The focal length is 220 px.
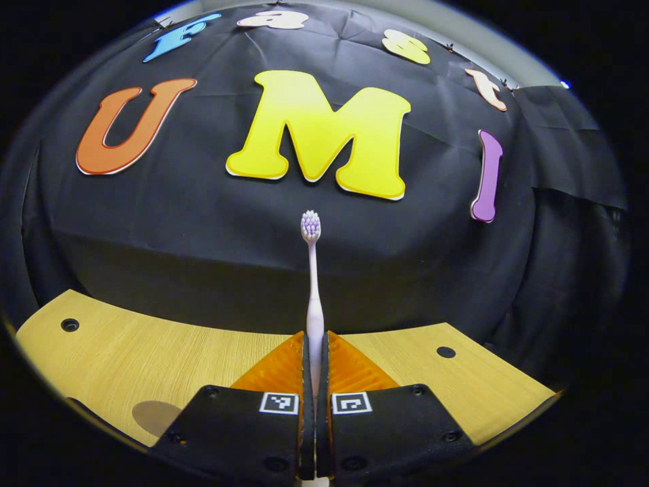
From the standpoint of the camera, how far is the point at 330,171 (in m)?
0.375

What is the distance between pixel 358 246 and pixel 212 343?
1.175ft

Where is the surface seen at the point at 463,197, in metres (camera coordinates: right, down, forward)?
(0.351, -0.134, 0.454)

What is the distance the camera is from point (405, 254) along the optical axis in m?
0.452

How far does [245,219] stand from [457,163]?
51.1cm

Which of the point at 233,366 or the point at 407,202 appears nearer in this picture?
the point at 233,366

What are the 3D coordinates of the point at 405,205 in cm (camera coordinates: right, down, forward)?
(16.9, -9.1, 42.5)

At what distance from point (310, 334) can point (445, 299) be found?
0.535 m

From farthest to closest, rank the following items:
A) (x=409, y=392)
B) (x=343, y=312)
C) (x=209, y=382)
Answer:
(x=343, y=312), (x=209, y=382), (x=409, y=392)

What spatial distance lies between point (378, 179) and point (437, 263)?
0.275 meters

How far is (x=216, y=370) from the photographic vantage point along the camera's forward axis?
10.09 inches

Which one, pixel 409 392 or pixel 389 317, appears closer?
pixel 409 392

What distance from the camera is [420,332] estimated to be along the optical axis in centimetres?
49.2

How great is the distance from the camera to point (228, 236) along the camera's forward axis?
0.348 m

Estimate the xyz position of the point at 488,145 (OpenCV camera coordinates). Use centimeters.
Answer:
(46.6, -32.0, 41.9)

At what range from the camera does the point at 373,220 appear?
414 mm

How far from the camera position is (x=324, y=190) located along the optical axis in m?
0.379

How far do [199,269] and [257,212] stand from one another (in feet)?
0.521

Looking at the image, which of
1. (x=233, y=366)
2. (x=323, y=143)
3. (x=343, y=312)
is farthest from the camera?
(x=343, y=312)

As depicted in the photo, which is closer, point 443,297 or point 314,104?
point 314,104

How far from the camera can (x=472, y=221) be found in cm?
47.4

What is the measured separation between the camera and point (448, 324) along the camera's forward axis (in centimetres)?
54.7

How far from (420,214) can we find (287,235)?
0.287 meters
